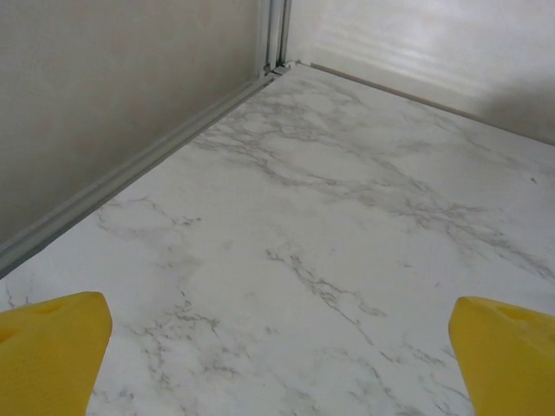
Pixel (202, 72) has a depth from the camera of 44.6 centimeters.
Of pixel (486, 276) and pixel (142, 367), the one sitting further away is pixel (486, 276).
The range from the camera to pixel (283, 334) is 22.1 centimeters.
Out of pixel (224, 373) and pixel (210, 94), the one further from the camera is pixel (210, 94).
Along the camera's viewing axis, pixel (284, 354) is 21.2 centimeters out.
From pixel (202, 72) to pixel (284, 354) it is 37.1 centimeters.
